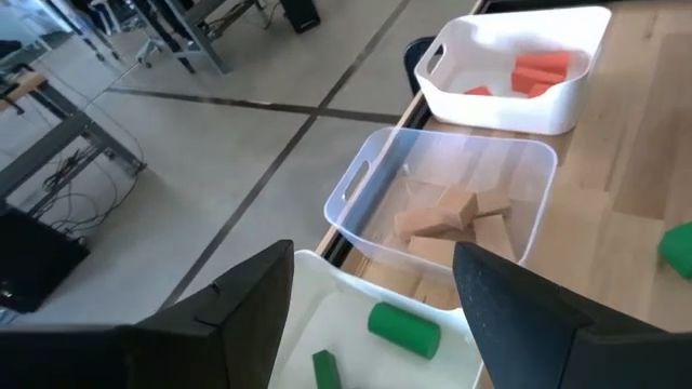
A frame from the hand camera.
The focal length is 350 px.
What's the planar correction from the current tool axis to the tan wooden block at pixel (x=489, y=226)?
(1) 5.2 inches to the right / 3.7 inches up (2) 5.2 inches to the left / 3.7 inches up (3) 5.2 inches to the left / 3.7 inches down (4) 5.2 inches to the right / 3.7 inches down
4
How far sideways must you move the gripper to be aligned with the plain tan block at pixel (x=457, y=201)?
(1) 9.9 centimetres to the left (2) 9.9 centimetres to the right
2
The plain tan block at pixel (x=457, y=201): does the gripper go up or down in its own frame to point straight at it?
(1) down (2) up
1
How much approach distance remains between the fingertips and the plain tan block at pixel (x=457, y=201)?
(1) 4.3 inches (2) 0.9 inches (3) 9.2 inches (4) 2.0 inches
3
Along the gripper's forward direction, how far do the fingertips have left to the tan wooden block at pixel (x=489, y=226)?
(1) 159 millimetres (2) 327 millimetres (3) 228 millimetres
3
